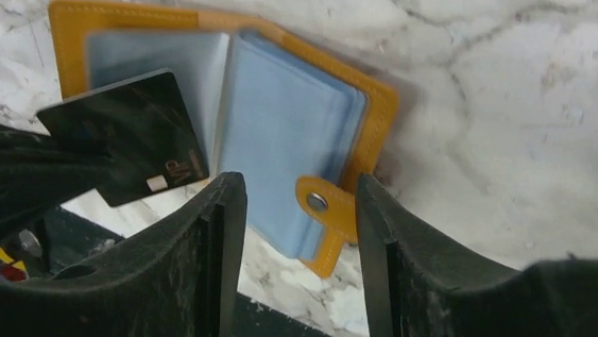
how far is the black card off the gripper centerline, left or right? 76 millimetres to the left
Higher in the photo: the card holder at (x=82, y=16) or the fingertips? the card holder at (x=82, y=16)
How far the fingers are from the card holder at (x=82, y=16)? 113 millimetres
